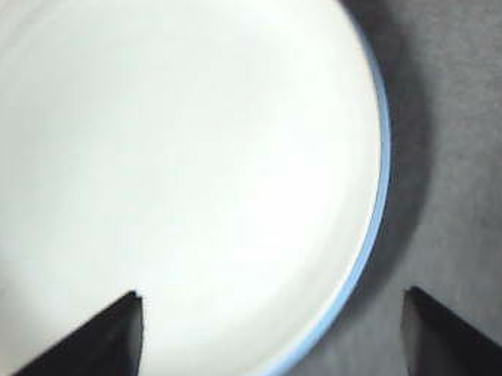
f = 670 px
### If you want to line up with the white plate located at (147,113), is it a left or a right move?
left

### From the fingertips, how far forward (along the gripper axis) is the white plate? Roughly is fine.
~17 centimetres

